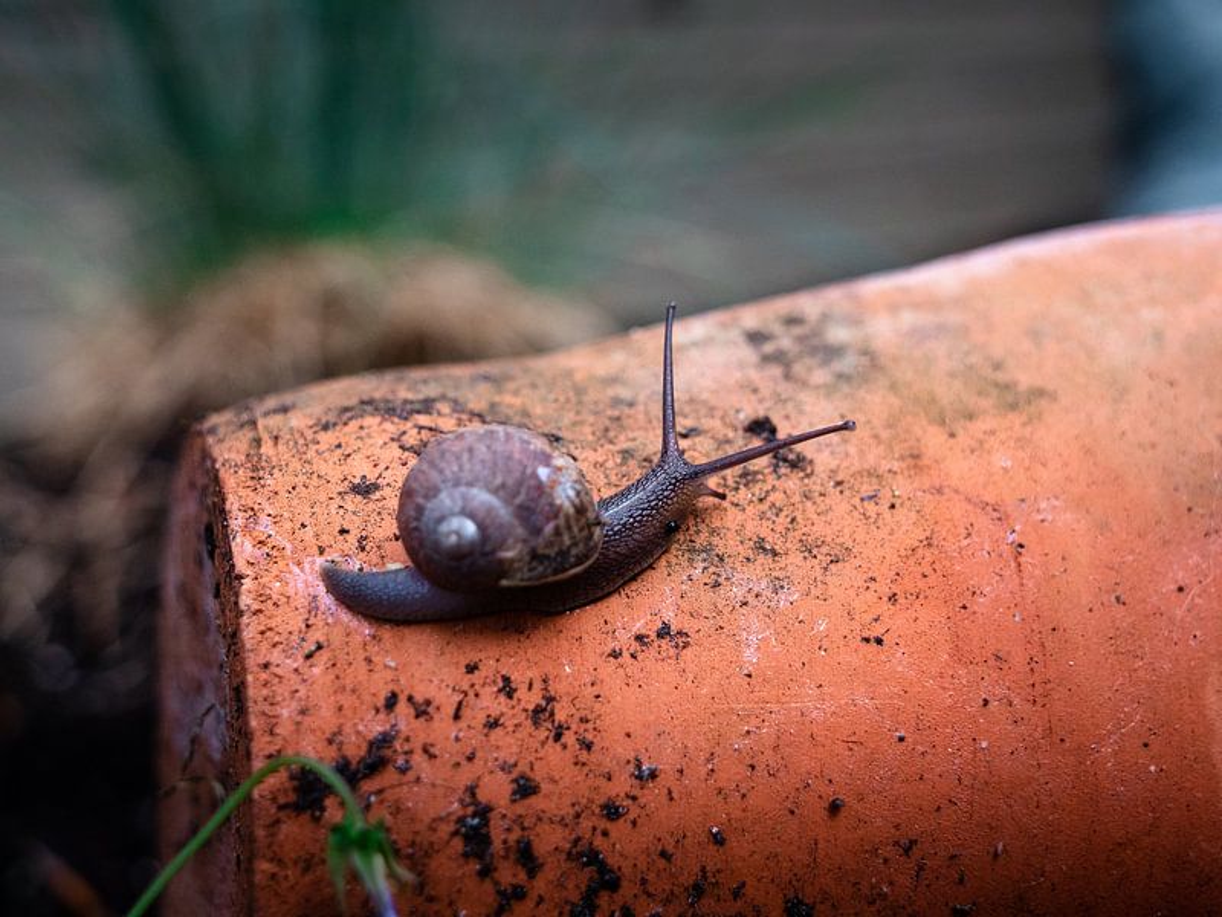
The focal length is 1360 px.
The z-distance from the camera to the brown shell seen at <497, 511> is 6.5 inches.
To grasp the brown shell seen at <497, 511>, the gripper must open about 1.0 inches.
